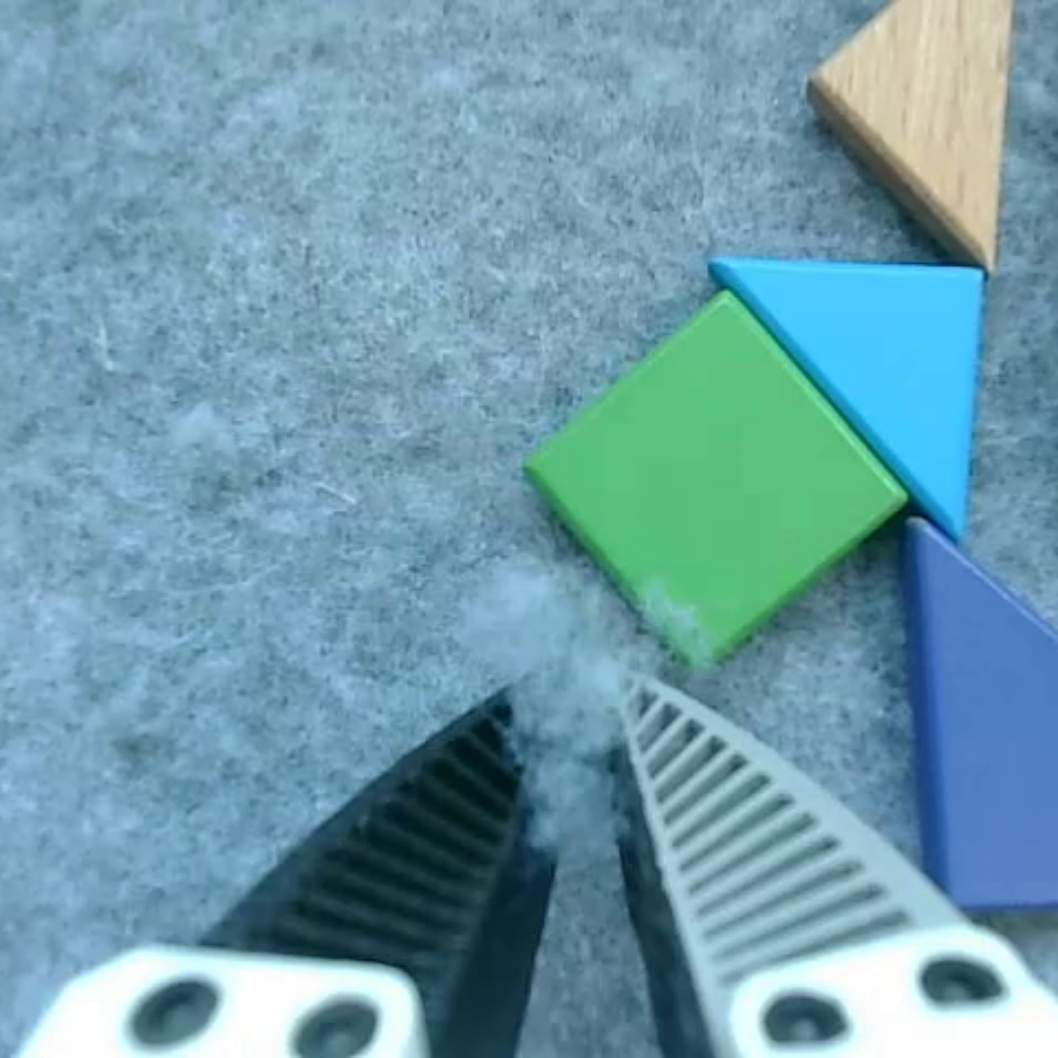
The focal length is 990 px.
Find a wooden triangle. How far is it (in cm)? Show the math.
Location: (937, 100)
Opposite edges: (827, 124), (1003, 135)
Span in the image = √((1003 − 827)² + (135 − 124)²) = 176 px
True span ≈ 2.1 cm
Depth = focal length × true span / span in the image = 990 × 2.1 / 176 = 11.8 cm
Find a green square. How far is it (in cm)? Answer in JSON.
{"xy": [708, 470], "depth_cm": 12.1}
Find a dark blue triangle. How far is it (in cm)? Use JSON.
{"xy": [1043, 763], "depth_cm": 11.5}
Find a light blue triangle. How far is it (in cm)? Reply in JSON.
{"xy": [884, 364], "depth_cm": 12.1}
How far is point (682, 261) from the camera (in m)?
0.133
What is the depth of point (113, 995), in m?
0.072
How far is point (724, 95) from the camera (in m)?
0.133
